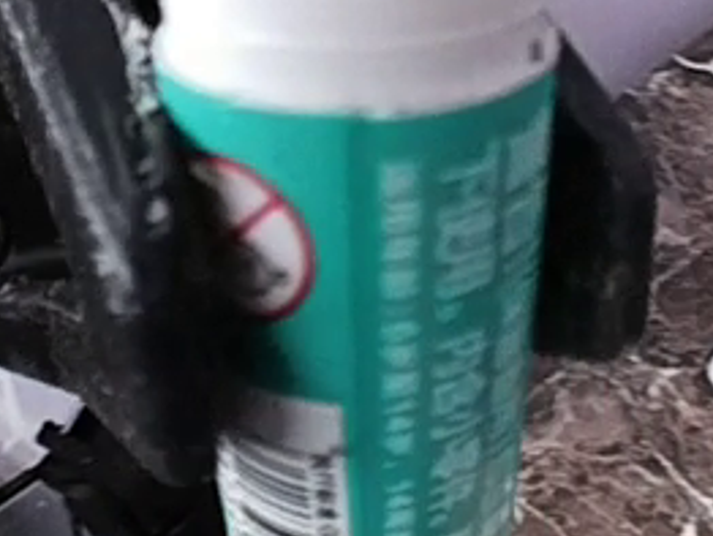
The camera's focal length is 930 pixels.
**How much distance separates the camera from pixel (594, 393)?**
18.0 inches

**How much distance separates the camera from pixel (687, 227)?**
19.4 inches

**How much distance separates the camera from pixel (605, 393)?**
17.8 inches

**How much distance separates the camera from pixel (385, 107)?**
1.7 inches

